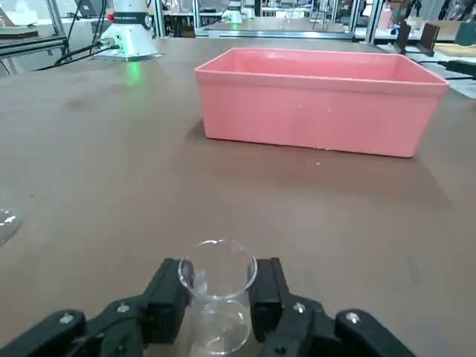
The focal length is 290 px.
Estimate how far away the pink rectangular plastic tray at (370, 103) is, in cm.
36.8
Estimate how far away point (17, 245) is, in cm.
24.8
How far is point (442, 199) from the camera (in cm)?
30.9
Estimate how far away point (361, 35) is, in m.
1.948
